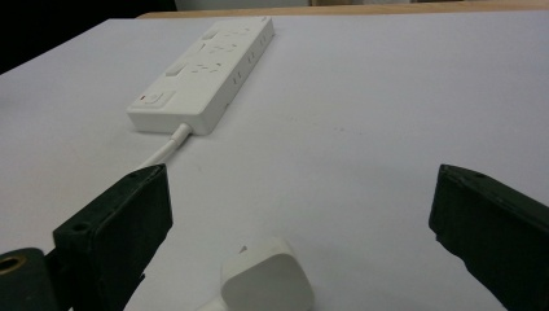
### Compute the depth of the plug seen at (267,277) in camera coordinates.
roughly 12.3cm

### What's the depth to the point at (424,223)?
roughly 15.9cm

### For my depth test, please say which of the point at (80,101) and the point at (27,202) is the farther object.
the point at (80,101)

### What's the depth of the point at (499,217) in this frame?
roughly 6.8cm

